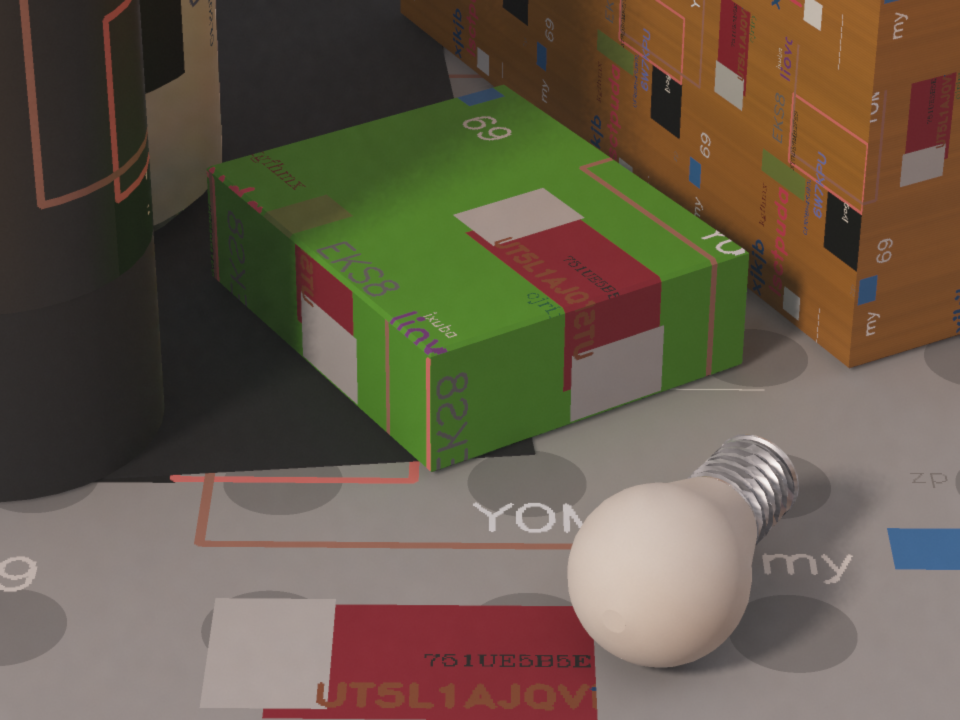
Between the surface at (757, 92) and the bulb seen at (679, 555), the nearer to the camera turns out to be the bulb seen at (679, 555).
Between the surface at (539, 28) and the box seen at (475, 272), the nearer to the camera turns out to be the box seen at (475, 272).
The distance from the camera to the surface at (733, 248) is 547 millimetres.
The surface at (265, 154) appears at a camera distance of 579 millimetres.
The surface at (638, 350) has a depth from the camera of 542 millimetres.
